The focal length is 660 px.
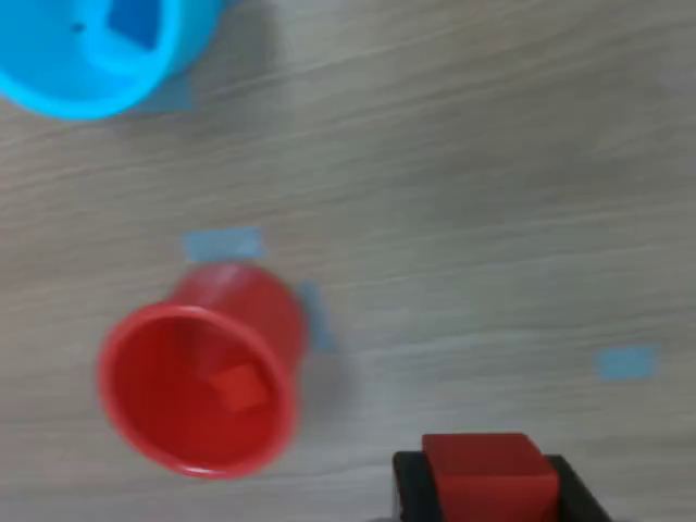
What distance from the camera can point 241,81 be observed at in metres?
0.326

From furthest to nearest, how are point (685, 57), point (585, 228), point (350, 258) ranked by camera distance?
point (350, 258)
point (585, 228)
point (685, 57)

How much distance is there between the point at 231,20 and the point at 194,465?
21.5 centimetres

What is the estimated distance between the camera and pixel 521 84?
0.308 meters

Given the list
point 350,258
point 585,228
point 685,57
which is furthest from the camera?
point 350,258

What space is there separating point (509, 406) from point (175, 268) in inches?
7.95

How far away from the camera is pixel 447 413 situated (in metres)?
0.382

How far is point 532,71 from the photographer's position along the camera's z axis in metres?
0.306

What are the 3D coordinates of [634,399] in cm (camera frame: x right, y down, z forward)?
(15.5, 7.4, 36.2)

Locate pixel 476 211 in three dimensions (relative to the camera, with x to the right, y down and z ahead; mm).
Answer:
(65, -26, 334)

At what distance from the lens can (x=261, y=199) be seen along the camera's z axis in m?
0.348

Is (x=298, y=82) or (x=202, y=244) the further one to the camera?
(x=202, y=244)

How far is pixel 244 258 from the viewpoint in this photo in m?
0.362

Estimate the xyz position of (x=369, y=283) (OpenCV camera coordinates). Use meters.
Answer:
(0.012, 0.011, 0.358)

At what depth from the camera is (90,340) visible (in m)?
0.397

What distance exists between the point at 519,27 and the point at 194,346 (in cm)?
23.8

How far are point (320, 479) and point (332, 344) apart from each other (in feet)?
0.314

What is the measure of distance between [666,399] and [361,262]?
178 mm

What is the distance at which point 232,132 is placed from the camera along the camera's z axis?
33.6 cm

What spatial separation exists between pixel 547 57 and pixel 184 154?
183 mm

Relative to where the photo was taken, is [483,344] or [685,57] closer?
[685,57]

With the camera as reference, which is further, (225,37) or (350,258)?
(350,258)

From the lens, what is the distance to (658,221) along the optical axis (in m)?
0.323
